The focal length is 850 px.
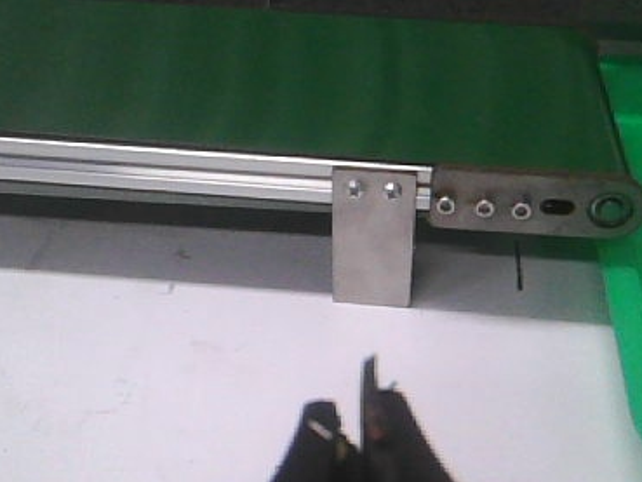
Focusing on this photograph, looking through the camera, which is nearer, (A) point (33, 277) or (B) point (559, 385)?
(B) point (559, 385)

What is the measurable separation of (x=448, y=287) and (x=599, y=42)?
8.39 inches

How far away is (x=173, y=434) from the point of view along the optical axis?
0.316 metres

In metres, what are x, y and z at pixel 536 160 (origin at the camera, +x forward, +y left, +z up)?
(0.331, -0.084, 0.031)

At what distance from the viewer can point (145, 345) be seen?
354 mm

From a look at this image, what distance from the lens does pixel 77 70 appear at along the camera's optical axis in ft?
1.297

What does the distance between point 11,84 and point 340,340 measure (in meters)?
0.185

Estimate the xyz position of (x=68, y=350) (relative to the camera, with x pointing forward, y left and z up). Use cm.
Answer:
(35.1, 10.2, -4.4)

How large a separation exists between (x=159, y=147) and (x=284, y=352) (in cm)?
9.7

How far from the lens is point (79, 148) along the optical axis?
346mm

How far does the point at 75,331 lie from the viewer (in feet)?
1.183

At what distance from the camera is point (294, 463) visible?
94 mm

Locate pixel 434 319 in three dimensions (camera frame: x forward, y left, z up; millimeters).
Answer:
(363, -48, -33)

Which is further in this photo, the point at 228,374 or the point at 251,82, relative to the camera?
the point at 251,82

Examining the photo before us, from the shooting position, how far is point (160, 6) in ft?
1.493

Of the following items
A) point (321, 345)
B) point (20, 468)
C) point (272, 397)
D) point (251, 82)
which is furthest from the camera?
point (251, 82)

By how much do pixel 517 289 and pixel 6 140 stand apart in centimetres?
22.5

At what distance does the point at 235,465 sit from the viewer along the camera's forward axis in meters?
0.305

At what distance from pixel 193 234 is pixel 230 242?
0.065 feet

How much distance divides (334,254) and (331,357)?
0.042m

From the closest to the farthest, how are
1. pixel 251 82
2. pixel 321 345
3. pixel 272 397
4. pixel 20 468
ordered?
1. pixel 20 468
2. pixel 272 397
3. pixel 321 345
4. pixel 251 82

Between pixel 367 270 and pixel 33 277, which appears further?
pixel 33 277

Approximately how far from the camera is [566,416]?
319 millimetres
